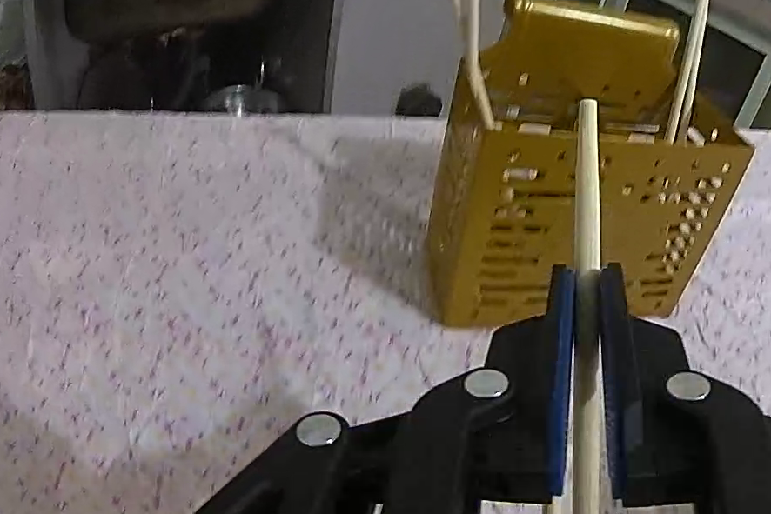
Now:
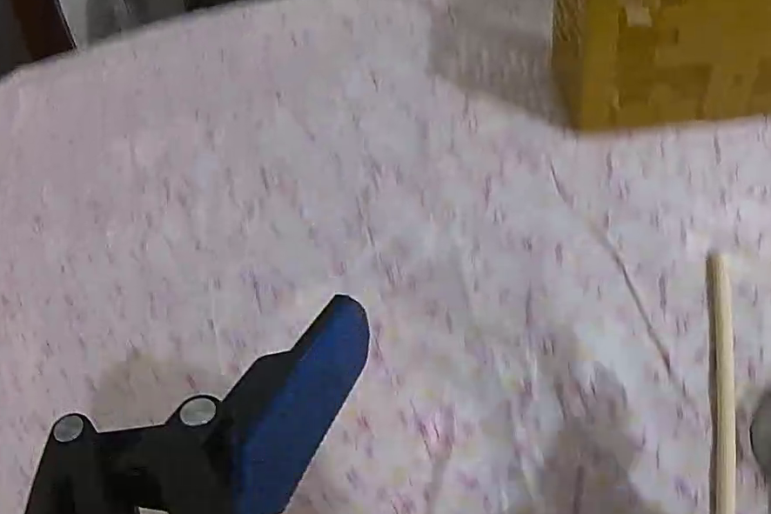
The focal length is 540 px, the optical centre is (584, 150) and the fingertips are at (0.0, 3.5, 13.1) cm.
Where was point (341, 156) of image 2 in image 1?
[238, 315]
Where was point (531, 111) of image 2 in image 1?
[404, 297]
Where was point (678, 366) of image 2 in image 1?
out of view
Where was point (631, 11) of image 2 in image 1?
[497, 239]
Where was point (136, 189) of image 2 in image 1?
[50, 301]
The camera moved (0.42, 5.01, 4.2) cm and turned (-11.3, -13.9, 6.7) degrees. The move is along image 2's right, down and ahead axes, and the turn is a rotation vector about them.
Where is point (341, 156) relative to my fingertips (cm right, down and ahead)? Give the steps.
Match in image 1: (238, 315)
Lens distortion: too large to triangulate
Estimated depth ≈ 23.3 cm
Right of the camera ≈ -11.3 cm
Down from the camera ≈ 0.3 cm
Offset = (right, down, depth) − fingertips = (-11.3, 0.3, 23.3) − (0.0, 3.5, 13.1) = (-11.3, -3.2, 10.2) cm
Between the fingers? no
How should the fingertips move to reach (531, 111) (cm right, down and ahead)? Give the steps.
Match in image 1: (404, 297)
Lens distortion: too large to triangulate
Estimated depth ≈ 26.9 cm
Right of the camera = (x − centre x) × depth / focal length = (531 − 584) × 26.9 / 540 = -2.6 cm
Down from the camera = (y − centre y) × depth / focal length = (111 − 150) × 26.9 / 540 = -1.9 cm
Offset = (right, down, depth) − fingertips = (-2.6, -1.9, 26.9) − (0.0, 3.5, 13.1) = (-2.6, -5.4, 13.8) cm
Between the fingers? no
